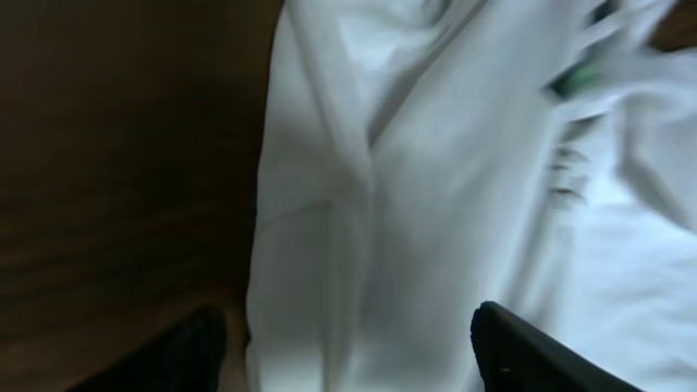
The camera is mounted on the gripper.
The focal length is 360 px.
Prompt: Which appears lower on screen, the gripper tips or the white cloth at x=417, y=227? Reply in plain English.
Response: The gripper tips are lower in the picture.

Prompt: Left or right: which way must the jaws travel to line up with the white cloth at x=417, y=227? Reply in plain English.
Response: It's right for the white cloth.

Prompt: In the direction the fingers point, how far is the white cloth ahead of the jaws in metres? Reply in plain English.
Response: Estimated 0.066 m.

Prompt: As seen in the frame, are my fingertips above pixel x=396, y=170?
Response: No.

